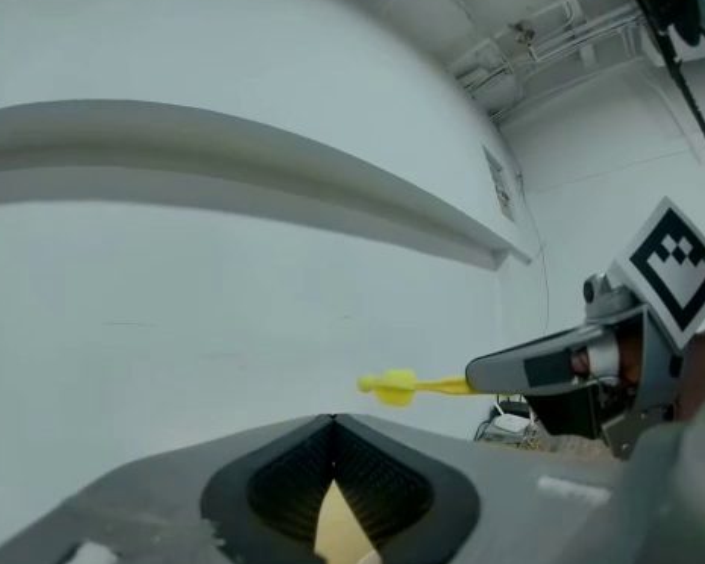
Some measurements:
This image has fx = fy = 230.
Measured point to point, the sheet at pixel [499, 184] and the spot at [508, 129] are 1046 mm apart.
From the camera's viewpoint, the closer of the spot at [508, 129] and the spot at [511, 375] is the spot at [511, 375].
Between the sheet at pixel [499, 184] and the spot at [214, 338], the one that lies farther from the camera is the sheet at pixel [499, 184].
